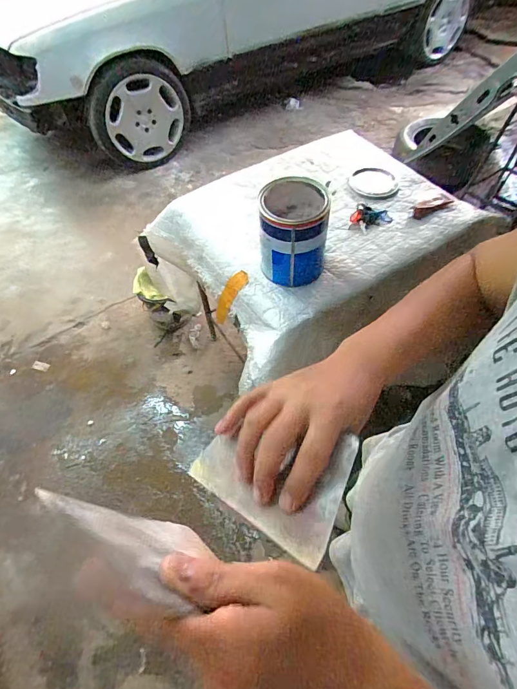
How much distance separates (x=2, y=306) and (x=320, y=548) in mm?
2163

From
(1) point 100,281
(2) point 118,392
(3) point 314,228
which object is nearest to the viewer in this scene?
(3) point 314,228

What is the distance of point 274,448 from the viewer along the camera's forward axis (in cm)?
31.5

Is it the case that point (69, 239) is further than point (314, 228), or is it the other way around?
point (69, 239)

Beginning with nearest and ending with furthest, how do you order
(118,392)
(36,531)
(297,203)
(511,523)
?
(511,523) → (297,203) → (36,531) → (118,392)

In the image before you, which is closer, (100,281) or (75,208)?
(100,281)

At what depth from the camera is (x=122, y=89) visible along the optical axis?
2.37 meters

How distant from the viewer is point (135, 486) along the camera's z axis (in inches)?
56.61

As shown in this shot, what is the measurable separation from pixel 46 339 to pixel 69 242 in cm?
66.6

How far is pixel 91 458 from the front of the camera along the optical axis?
1.50 m

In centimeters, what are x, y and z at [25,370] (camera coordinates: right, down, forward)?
(-107.3, 12.0, 182.0)

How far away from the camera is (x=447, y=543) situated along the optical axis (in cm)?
30.8

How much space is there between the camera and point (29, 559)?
4.579 feet

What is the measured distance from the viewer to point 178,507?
140.9cm

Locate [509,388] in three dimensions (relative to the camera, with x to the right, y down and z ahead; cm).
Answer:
(18.3, 3.2, 28.7)

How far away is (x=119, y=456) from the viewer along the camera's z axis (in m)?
1.52

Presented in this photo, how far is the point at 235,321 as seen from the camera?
3.705ft

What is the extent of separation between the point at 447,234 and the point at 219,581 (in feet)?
3.78

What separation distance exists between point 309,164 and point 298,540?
1.31 m

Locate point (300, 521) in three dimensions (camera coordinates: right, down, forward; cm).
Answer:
(3.2, 13.4, 29.7)

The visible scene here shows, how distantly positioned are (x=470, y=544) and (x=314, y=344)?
73.5 centimetres

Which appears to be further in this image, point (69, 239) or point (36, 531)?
point (69, 239)

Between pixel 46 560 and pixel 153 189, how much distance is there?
2080 mm
